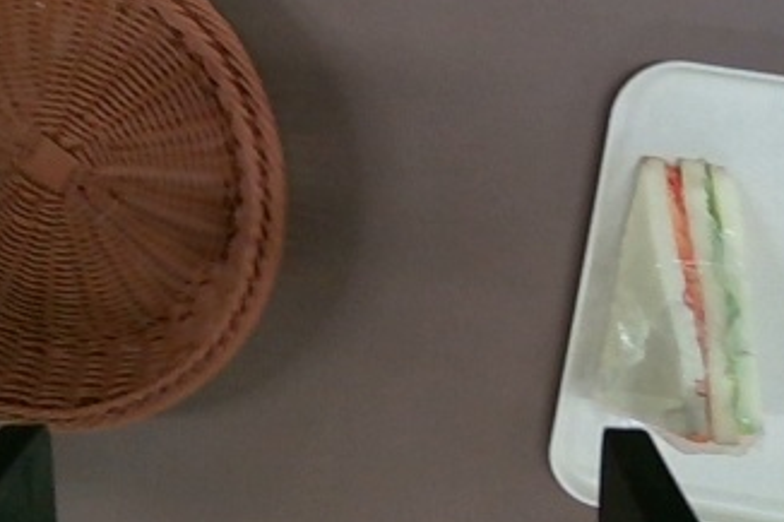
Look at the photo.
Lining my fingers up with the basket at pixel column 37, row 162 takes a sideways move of 19.8 centimeters to the left.
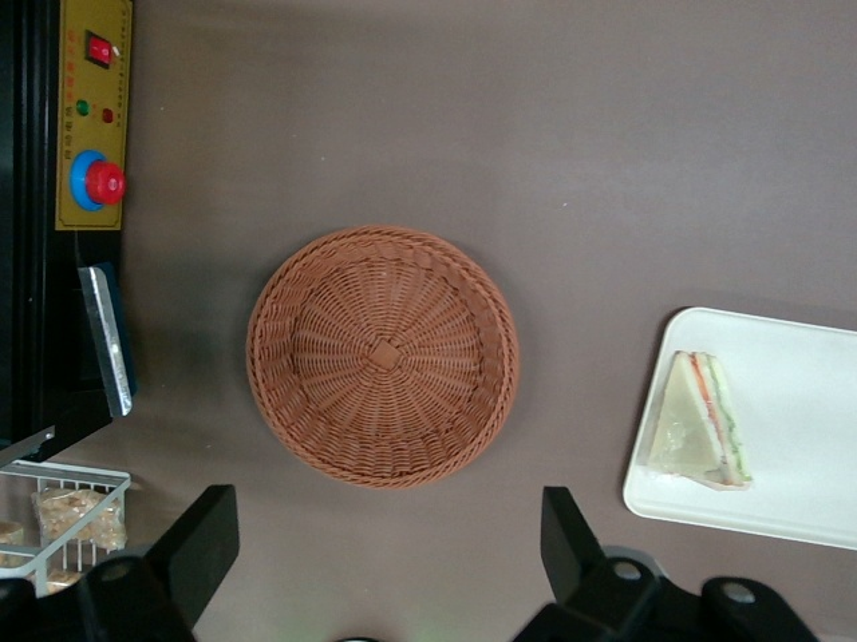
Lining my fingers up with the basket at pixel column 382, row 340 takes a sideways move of 4.2 centimeters to the left.
